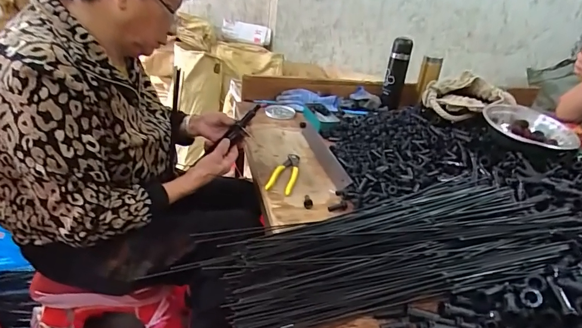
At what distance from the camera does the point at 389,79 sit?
1.258 m

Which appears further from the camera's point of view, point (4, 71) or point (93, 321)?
point (93, 321)

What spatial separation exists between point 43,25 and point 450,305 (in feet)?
2.512

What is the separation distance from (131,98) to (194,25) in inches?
58.44

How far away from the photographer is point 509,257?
601 millimetres

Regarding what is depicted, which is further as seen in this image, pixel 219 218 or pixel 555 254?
pixel 219 218

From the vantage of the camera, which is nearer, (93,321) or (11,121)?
(11,121)

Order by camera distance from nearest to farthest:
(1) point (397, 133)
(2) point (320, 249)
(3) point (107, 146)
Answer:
1. (2) point (320, 249)
2. (3) point (107, 146)
3. (1) point (397, 133)

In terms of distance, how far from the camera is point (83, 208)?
664 millimetres

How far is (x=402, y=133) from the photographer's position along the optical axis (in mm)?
1002

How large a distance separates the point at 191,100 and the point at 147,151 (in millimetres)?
1310

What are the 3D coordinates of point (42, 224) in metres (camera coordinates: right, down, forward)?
(-0.470, 0.114, 0.734)

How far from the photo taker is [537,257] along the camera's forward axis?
59.8 centimetres

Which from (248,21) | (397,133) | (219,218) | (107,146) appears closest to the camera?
(107,146)

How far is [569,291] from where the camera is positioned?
534 millimetres

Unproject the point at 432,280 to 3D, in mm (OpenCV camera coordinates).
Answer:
(204, 168, 560)

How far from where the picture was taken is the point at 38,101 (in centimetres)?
60.2

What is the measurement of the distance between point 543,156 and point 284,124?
2.122 feet

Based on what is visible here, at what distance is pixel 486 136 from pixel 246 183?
2.039 ft

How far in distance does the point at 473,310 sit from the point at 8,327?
4.512 ft

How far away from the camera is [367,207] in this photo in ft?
2.416

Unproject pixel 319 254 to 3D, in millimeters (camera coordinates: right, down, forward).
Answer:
(41, 133, 575)

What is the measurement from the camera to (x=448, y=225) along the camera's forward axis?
649 mm
